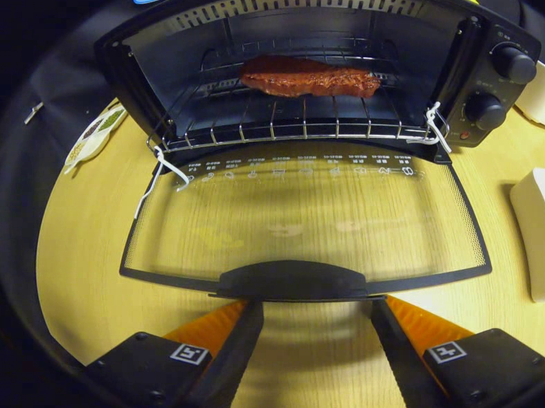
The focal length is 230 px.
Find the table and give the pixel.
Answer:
(74, 256)

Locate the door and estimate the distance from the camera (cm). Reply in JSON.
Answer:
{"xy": [303, 217], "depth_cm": 17.8}

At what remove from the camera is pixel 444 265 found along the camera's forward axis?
0.13 m

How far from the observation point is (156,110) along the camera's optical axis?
17.8 centimetres

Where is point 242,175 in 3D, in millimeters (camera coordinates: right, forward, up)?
(-29, 209, 30)

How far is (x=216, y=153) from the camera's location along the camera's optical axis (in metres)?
0.23

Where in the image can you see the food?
[309,78]

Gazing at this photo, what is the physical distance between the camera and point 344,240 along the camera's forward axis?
0.16 m

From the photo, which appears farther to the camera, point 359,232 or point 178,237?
point 178,237

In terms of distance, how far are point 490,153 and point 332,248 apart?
246mm

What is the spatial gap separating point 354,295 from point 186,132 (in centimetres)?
21.2

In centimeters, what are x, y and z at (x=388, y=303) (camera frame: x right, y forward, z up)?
(6.9, 11.4, -7.1)

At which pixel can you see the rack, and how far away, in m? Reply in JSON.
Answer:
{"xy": [289, 124], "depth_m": 0.179}

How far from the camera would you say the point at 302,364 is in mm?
126

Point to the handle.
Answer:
(291,279)

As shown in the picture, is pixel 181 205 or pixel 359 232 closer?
pixel 359 232

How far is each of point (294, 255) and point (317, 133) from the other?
116 millimetres

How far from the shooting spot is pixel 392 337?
0.08 meters

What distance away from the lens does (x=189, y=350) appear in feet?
0.23

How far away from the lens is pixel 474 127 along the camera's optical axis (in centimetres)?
12.4

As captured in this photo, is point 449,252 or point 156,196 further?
point 156,196
